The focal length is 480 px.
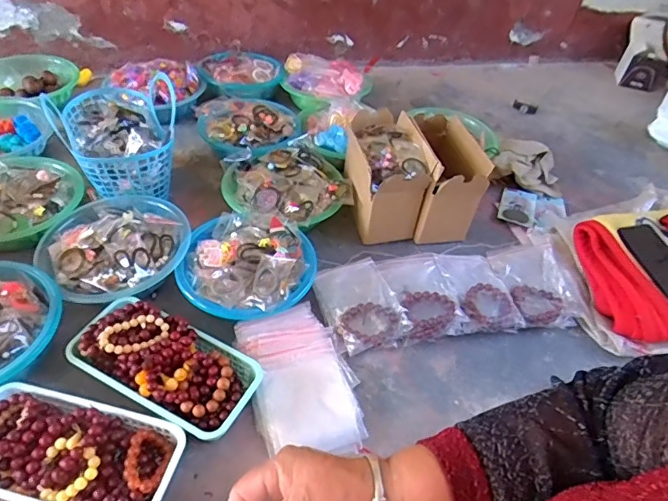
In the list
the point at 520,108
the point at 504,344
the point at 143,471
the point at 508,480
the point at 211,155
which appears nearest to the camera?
the point at 508,480

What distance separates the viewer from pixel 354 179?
96.6 centimetres

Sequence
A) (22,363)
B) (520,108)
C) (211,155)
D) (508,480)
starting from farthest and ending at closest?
(520,108)
(211,155)
(22,363)
(508,480)

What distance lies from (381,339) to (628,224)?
0.558 metres

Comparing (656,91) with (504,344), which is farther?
(656,91)

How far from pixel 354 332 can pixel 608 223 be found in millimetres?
545

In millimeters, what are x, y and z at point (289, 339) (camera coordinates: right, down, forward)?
(-69, 138, 748)

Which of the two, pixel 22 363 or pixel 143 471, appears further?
pixel 22 363

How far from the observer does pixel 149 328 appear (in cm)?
68.8

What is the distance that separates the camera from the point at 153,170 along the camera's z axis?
0.879 metres

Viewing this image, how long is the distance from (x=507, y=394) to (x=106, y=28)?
132.5 cm

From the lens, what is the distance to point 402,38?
5.105ft

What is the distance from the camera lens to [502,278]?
2.976ft

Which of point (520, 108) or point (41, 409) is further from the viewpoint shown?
point (520, 108)

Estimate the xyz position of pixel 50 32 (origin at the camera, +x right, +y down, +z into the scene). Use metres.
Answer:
(-0.746, -0.574, 1.271)

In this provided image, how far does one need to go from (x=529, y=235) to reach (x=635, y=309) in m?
0.228

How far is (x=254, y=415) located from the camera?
699 mm

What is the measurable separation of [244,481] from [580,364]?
68.6 centimetres

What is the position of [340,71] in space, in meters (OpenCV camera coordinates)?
(0.017, -0.465, 1.255)

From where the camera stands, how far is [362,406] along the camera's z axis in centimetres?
71.9

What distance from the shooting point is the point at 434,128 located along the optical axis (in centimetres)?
102.6

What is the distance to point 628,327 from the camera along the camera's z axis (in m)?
0.833

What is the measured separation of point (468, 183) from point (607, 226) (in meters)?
0.292
